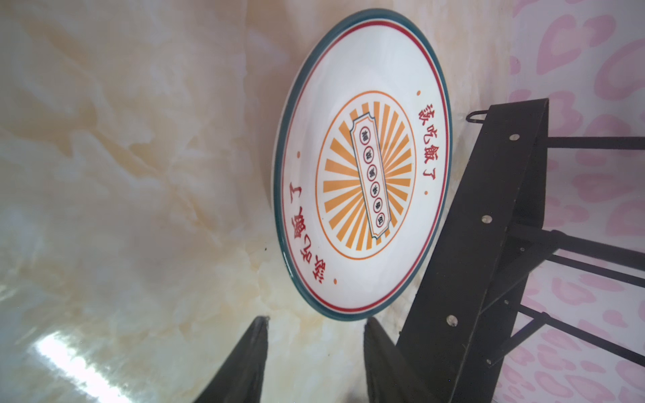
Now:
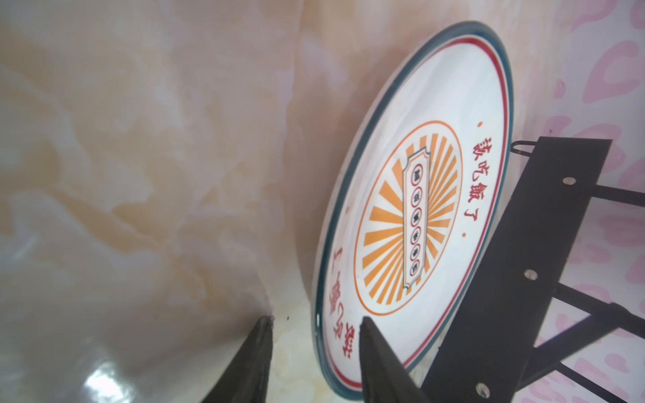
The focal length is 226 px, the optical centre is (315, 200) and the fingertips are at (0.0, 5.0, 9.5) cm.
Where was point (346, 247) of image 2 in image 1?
[305, 189]
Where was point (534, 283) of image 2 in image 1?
[490, 225]
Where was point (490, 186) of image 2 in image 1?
[441, 147]
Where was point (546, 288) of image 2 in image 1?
[500, 227]
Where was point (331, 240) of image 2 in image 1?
[280, 167]
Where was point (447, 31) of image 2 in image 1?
[352, 16]
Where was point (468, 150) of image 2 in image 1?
[414, 116]
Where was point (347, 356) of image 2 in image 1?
[318, 280]
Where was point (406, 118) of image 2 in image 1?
[343, 86]
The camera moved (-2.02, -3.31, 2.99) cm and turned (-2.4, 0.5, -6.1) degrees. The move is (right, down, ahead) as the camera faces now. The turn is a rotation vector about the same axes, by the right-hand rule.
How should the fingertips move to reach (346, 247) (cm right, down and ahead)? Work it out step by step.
Same point in image 1: (305, 189)
Lens distortion: small
Corrected for the turn = (305, 189) rotated by (2.4, -0.5, 6.1) degrees = (305, 178)
Shift in y = 178 - 247 = -69 px
Pixels from centre = 178 - 200 = -22 px
Depth = (focal length · move down - pixels from centre · move ahead) / shift = (226 · (-3.31) - (-22) · 2.99) / (-69) = (-748.06 - (-65.78)) / (-69) = -682.28 / (-69) = 9.9 cm
Right of the camera ≈ 1.4 cm
Down from the camera ≈ 1.9 cm
From the fingertips = (right, down, depth) - fingertips = (1.4, 1.9, 9.9) - (0.0, 5.0, 9.5) = (1.4, -3.1, 0.4) cm
Between the fingers? no
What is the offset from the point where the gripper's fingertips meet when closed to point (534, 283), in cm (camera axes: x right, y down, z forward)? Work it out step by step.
Same point in image 1: (490, 225)
Lens distortion: small
Corrected for the turn = (490, 225) rotated by (2.4, -0.5, 6.1) degrees = (483, 233)
Shift in x = 483 - 534 = -51 px
Pixels from centre = 483 - 315 = 168 px
Depth = (focal length · move right - pixels from centre · move ahead) / shift = (226 · (-2.02) - 168 · 2.99) / (-51) = (-456.52 - 502.32) / (-51) = -958.84 / (-51) = 18.8 cm
Right of the camera ≈ 18.4 cm
Down from the camera ≈ 6.5 cm
From the fingertips = (right, down, depth) - fingertips = (18.4, 6.5, 18.8) - (0.0, 5.0, 9.5) = (18.4, 1.5, 9.3) cm
Between the fingers? no
